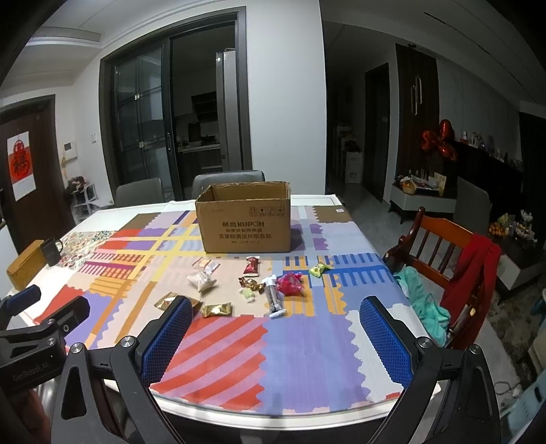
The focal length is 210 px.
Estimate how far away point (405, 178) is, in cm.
204.6
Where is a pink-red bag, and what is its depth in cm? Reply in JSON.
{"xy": [290, 284], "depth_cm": 39.5}
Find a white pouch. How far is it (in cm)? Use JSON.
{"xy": [201, 281], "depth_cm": 41.6}
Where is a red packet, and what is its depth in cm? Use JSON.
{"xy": [252, 265], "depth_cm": 47.4}
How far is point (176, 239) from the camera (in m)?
0.624
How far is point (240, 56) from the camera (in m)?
1.145
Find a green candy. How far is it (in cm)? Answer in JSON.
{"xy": [318, 270], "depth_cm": 46.1}
